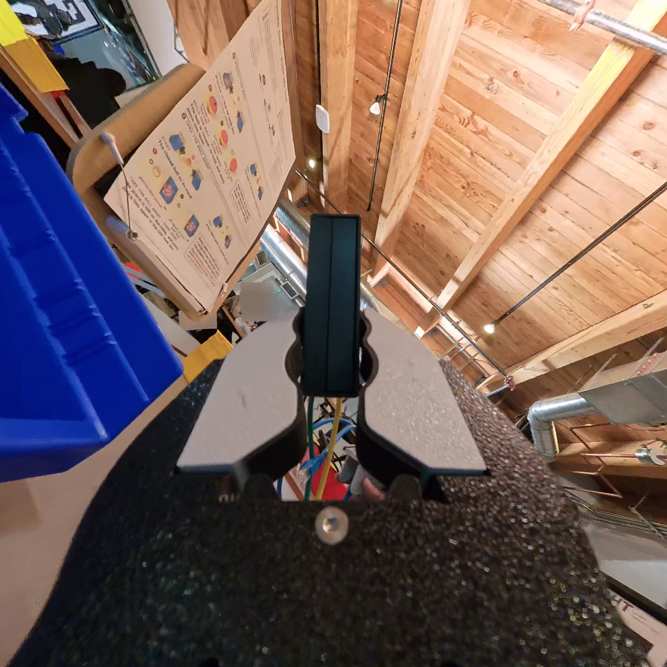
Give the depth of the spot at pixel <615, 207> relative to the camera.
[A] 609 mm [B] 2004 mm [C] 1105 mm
[B]
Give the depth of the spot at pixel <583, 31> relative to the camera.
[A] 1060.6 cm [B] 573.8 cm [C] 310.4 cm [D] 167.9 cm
[D]
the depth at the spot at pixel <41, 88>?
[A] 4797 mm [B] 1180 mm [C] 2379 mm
[B]
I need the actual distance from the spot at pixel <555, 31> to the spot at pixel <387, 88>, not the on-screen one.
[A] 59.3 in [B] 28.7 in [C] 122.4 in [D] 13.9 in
[A]
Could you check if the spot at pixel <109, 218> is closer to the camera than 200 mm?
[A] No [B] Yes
[A]
